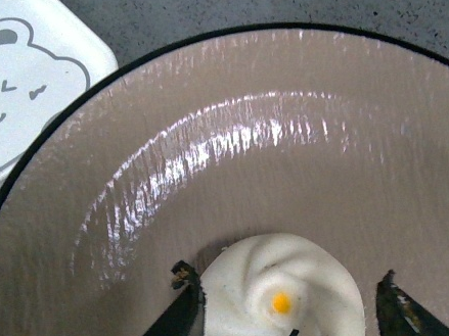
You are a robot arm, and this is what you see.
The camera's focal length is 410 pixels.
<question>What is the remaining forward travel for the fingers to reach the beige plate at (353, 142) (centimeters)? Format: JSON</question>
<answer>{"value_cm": 8.2}</answer>
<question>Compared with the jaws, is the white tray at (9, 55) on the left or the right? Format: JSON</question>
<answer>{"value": "left"}</answer>
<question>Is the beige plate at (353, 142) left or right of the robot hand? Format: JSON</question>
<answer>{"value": "right"}</answer>
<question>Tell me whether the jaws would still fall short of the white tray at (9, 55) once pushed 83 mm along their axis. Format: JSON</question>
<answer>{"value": true}</answer>
